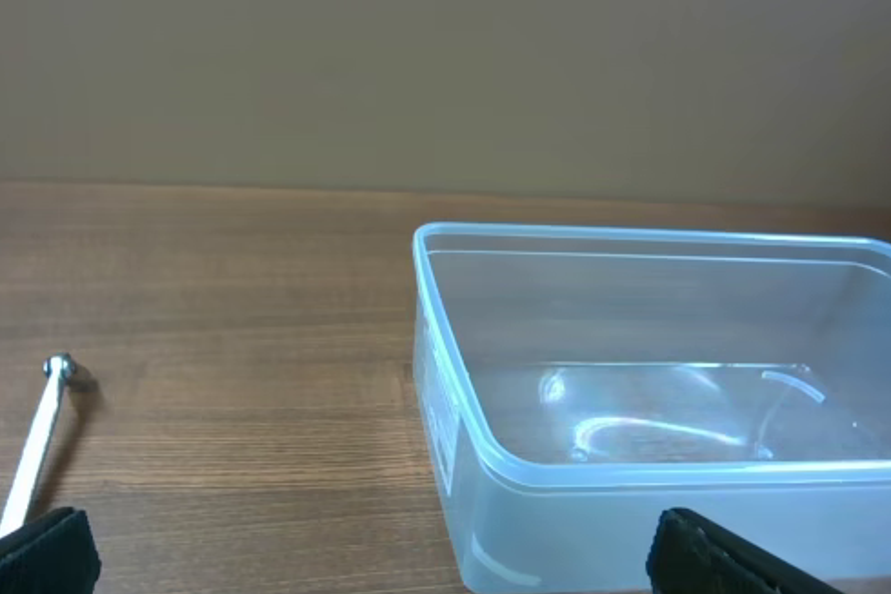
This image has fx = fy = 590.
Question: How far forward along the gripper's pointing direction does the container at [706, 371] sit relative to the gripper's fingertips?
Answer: approx. 27.9 centimeters

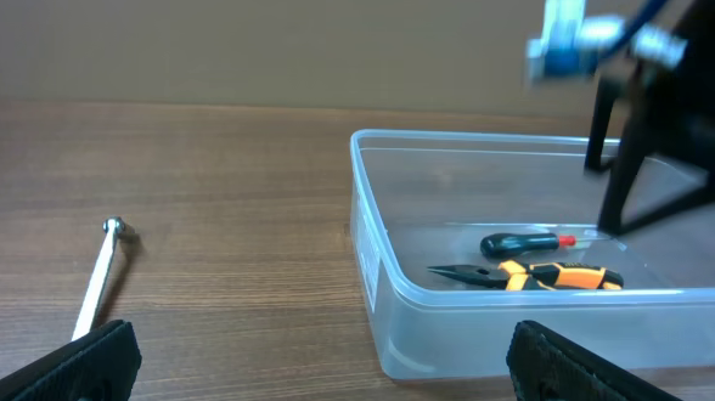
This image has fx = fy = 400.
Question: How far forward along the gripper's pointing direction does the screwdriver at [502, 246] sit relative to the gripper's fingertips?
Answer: approx. 23.0 centimeters

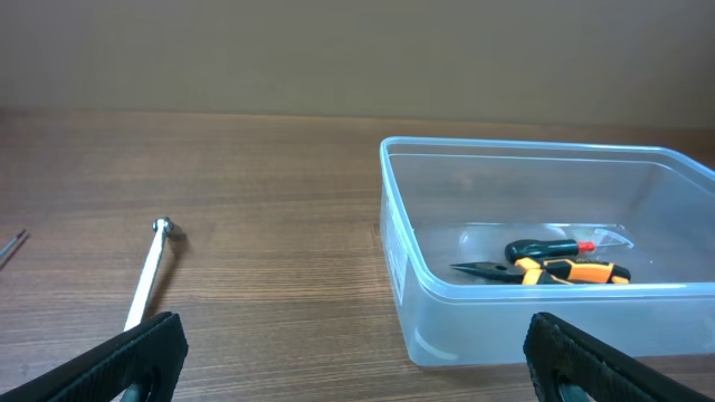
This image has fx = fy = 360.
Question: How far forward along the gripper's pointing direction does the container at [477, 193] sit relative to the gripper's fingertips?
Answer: approx. 26.7 centimeters

